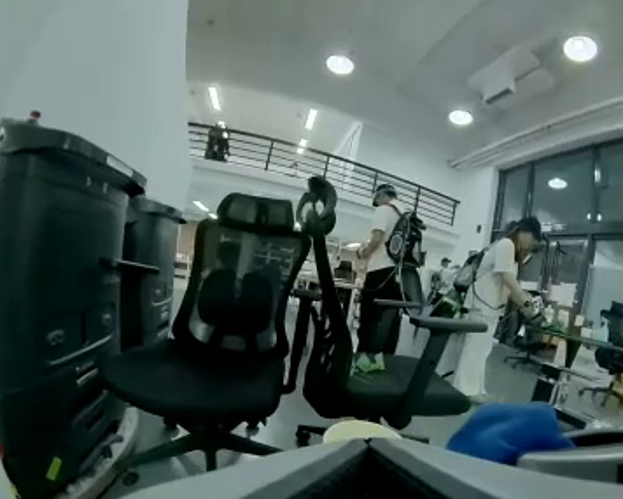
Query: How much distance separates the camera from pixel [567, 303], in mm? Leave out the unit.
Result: 3452
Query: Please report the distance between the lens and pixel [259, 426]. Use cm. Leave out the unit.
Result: 116.6
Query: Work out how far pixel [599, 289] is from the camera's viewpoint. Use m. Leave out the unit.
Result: 2.992
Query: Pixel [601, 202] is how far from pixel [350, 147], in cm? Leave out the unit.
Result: 549.1
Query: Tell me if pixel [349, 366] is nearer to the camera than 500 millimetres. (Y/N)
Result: N
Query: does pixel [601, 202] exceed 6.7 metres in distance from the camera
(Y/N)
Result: N
